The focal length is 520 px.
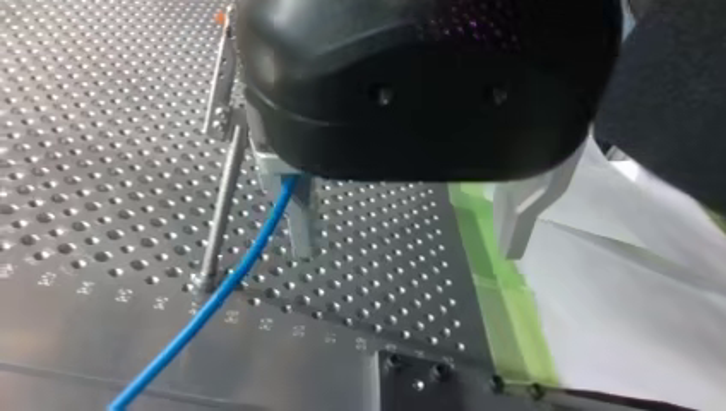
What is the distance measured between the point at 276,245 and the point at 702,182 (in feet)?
2.16

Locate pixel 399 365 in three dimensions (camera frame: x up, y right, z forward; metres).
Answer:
(-0.085, 0.018, 0.308)

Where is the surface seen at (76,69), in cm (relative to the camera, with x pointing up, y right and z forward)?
(12.9, -24.8, 44.2)

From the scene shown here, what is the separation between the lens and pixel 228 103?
244 millimetres

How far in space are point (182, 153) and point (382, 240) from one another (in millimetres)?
170

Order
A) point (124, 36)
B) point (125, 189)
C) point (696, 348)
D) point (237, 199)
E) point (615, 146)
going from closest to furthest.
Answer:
point (125, 189) → point (237, 199) → point (696, 348) → point (124, 36) → point (615, 146)

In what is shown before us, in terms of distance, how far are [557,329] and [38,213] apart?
0.36m

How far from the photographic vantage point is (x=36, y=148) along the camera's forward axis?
35.5cm

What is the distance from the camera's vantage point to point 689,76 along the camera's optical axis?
725mm

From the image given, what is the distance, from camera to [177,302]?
0.30 metres

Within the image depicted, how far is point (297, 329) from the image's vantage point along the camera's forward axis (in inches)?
12.38

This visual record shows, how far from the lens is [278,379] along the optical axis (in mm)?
285

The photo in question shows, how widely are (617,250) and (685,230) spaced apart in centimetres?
16.9

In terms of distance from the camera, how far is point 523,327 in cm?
38.8

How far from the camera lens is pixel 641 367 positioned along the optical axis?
402mm

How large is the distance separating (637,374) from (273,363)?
27.9 centimetres

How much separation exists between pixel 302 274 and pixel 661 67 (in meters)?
0.67

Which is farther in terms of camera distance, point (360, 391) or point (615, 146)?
point (615, 146)

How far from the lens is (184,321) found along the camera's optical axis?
0.29 meters

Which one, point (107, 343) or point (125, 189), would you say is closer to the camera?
point (107, 343)

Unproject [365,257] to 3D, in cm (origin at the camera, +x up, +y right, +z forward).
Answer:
(-2.7, -0.2, 38.6)

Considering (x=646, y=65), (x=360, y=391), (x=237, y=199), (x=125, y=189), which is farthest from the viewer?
(x=646, y=65)
